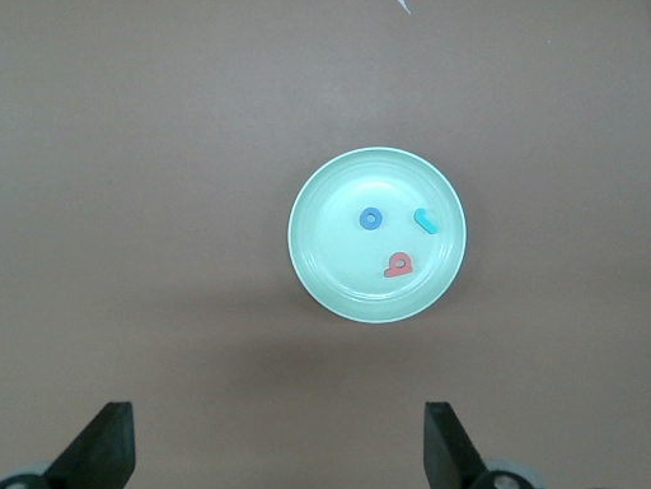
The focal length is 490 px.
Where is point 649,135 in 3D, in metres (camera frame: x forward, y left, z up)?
(0.564, -0.369, 0.124)

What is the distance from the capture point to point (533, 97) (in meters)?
0.558

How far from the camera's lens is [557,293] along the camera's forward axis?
587 mm

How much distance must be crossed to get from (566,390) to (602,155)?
0.916 ft

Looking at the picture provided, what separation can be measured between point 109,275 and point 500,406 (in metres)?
0.494

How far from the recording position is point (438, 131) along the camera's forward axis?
562mm

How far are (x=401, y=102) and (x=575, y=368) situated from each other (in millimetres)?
377

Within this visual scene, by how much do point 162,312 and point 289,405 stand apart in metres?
0.190

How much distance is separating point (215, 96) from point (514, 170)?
35.4 centimetres

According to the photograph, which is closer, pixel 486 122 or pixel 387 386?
pixel 486 122

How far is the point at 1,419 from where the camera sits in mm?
604

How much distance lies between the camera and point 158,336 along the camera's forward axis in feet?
1.939

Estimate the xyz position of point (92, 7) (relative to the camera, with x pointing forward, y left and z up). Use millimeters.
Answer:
(542, 267, 271)

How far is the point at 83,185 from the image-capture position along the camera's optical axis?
0.568 m

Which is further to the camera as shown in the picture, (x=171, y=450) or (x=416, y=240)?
(x=171, y=450)

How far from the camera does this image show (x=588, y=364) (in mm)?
598

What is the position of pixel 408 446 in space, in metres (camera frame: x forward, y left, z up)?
(0.609, -0.101, -0.245)

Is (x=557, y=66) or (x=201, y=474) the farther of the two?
(x=201, y=474)

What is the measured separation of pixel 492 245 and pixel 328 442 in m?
0.308

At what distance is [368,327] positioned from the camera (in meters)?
0.591

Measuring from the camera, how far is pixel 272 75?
21.77 inches
